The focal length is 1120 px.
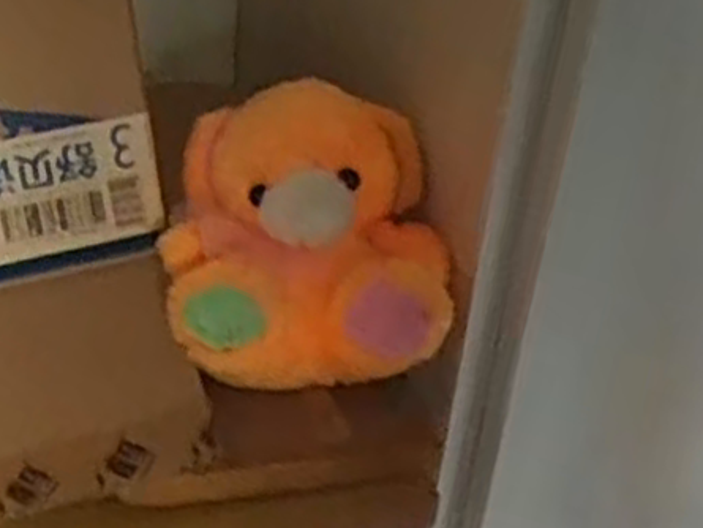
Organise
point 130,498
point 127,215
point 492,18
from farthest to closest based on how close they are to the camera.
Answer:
point 492,18 → point 127,215 → point 130,498

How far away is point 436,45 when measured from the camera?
3.361 ft

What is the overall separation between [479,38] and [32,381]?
542mm

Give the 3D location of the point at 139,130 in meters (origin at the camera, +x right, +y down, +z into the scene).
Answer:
(-0.119, -0.075, 0.623)

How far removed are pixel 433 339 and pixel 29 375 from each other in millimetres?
234

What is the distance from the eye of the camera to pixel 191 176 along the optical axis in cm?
64.3

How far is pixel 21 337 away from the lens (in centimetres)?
63.6

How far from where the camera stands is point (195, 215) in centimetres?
64.4

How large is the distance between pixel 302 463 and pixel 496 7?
0.509m

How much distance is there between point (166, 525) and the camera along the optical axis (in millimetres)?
576

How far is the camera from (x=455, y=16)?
98.2cm

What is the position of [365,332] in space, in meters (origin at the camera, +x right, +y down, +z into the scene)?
(0.008, 0.037, 0.604)

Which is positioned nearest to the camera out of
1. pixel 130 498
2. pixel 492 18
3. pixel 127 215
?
pixel 130 498

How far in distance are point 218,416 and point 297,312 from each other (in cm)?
6.9

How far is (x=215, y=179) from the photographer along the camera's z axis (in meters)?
0.636

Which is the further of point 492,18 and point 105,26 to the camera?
point 492,18

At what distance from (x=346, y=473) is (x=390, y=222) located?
14.5 cm

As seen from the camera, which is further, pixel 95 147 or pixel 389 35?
pixel 389 35

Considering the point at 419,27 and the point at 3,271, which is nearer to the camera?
the point at 3,271

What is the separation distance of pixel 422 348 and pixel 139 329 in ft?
0.549

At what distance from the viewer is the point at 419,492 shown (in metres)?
0.616

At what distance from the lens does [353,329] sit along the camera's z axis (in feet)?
1.981

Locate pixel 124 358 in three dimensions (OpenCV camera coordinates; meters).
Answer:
(-0.133, 0.055, 0.651)
